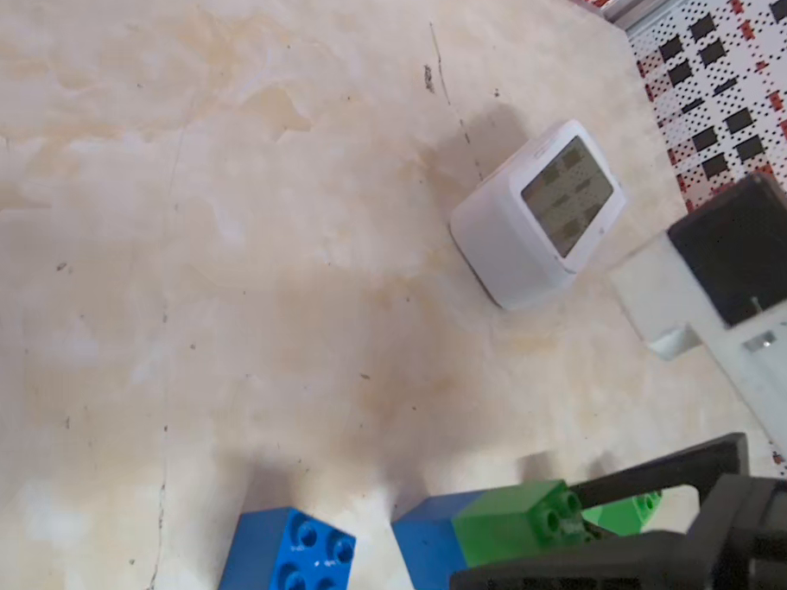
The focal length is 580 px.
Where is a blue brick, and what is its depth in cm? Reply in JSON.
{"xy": [286, 571], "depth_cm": 19.7}
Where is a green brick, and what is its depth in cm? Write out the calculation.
Pixel: (522, 521)
Edge pixels: (455, 533), (579, 509)
Apparent size = sqrt((579 - 455)^2 + (533 - 509)^2) = 126 px
Physical size: about 4.9 cm
Distance = focal length * physical size / apparent size = 580 * 4.9 / 126 = 22.6 cm
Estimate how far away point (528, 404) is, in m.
0.36
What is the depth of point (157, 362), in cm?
23.5
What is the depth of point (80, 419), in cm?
21.2
